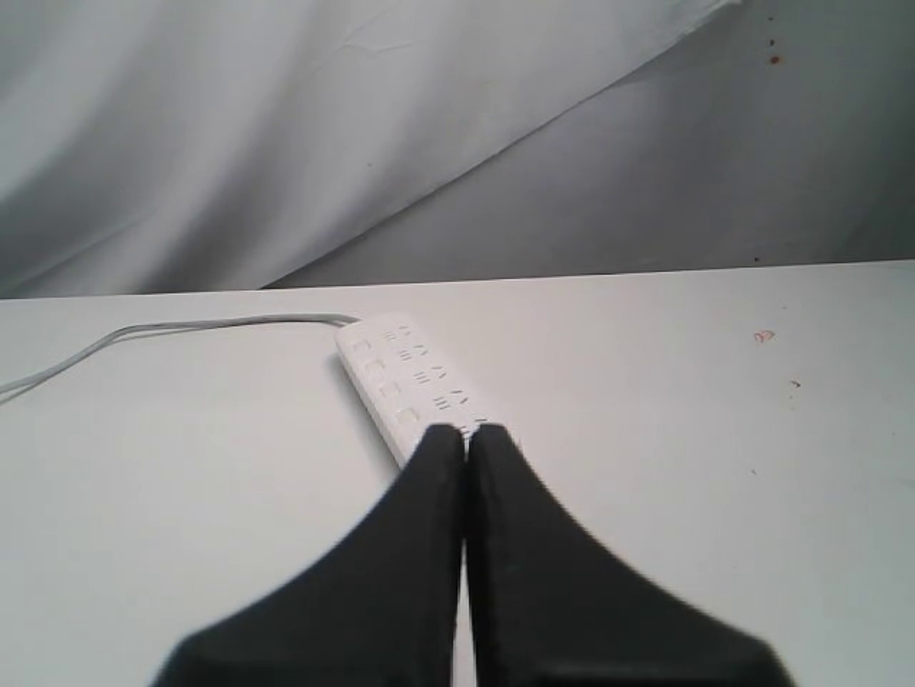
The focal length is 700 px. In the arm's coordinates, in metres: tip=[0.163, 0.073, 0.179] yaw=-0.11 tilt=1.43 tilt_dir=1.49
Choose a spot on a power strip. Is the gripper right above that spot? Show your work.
Power strip: at (402, 372)
Going straight down, the gripper lands: below the picture
Offset right in the picture ≈ -0.074 m
Offset up in the picture ≈ 0.356 m
Picture right, in the arm's axes = (cos(yaw), sin(yaw)) = (cos(-0.11), sin(-0.11)) = (0.994, -0.110)
Picture up, in the arm's axes = (-sin(yaw), cos(yaw)) = (0.110, 0.994)
Move = offset right × picture right + offset up × picture up = -0.074 × (0.994, -0.110) + 0.356 × (0.110, 0.994) = (-0.034, 0.362) m
Goal = tip + move = (0.163, 0.073) + (-0.034, 0.362) = (0.129, 0.435) m
Distance to move = √((-0.034)² + 0.362²) = 0.364 m
Lined up (within 0.02 m)? 0.364 ≥ 0.02, so no
